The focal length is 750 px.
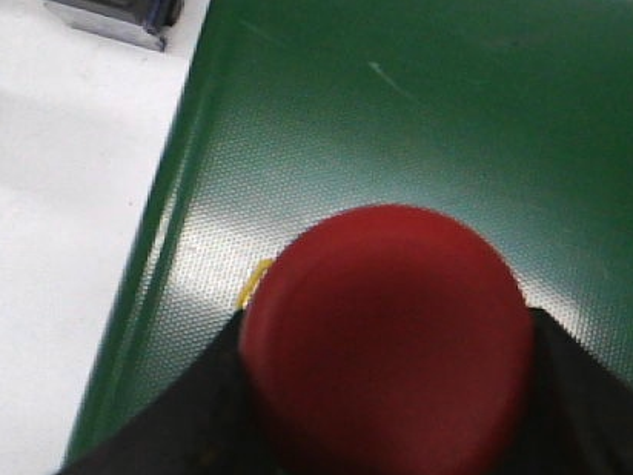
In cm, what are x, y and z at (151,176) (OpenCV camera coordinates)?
(-5.3, -2.0, 24.7)

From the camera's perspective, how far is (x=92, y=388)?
0.174 meters

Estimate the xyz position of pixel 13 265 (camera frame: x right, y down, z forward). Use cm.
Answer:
(-9.4, 0.8, 24.7)

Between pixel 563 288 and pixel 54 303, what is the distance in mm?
157

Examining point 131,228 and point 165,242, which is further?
point 131,228

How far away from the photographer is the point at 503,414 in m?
0.103

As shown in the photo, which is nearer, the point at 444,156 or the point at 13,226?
the point at 444,156

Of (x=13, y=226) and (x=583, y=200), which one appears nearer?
(x=583, y=200)

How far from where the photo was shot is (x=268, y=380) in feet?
0.338

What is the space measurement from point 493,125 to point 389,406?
0.298 ft

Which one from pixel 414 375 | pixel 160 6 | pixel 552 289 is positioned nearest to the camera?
pixel 414 375

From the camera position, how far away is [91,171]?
0.816ft

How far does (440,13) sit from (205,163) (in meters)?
0.066

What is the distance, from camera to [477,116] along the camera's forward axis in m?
0.172

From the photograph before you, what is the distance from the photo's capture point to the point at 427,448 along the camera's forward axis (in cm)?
10.1

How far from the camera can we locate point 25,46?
0.836 feet

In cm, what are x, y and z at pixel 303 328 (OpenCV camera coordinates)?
(-0.2, 1.2, 10.3)

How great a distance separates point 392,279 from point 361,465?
0.081 ft

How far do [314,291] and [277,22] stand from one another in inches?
3.74

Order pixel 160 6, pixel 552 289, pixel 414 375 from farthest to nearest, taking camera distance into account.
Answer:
pixel 160 6, pixel 552 289, pixel 414 375

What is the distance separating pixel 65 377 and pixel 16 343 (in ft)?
0.061

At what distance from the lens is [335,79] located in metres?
0.176

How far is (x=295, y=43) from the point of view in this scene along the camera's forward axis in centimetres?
17.7
